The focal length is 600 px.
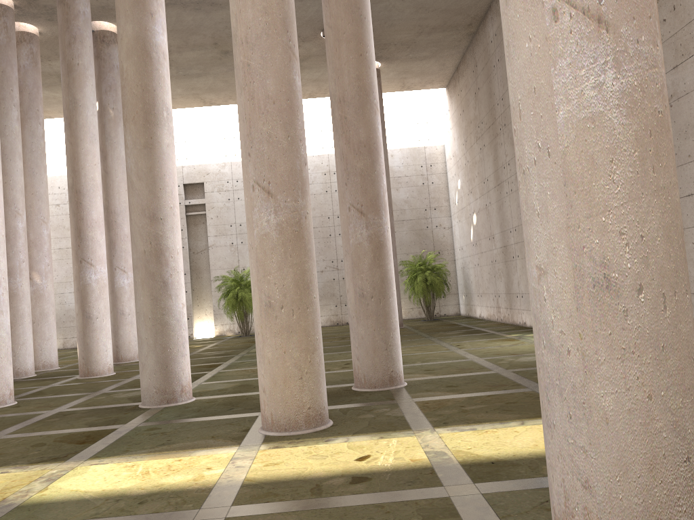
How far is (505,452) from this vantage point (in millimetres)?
5353

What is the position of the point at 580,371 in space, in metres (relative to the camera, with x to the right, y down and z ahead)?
(1.15, 0.55, 2.97)

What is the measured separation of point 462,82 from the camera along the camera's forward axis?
79.8ft

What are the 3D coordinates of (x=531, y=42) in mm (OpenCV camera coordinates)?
(960, -1129, 3125)

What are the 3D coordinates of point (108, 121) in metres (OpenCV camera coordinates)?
(-7.32, -4.26, 18.48)

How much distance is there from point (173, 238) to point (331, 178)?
64.0 feet

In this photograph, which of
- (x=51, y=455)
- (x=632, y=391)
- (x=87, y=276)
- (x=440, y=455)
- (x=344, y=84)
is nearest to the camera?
(x=632, y=391)

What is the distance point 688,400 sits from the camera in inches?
114

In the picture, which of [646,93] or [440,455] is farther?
[440,455]

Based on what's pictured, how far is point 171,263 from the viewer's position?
9672mm

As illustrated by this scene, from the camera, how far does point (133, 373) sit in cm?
1483

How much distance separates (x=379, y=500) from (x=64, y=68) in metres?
14.5

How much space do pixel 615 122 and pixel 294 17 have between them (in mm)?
5356

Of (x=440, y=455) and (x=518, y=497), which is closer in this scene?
(x=518, y=497)

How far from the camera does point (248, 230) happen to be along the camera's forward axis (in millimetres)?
7123

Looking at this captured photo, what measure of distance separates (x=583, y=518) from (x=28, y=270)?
55.5 ft

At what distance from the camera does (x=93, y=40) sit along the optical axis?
18.7 meters

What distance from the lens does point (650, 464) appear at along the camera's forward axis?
9.28 ft

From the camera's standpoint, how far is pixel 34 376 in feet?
53.5

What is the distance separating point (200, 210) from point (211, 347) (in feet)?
30.4

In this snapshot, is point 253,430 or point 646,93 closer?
point 646,93

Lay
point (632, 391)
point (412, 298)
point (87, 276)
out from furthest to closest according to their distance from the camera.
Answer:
point (412, 298)
point (87, 276)
point (632, 391)

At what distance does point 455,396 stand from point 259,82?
15.8 feet
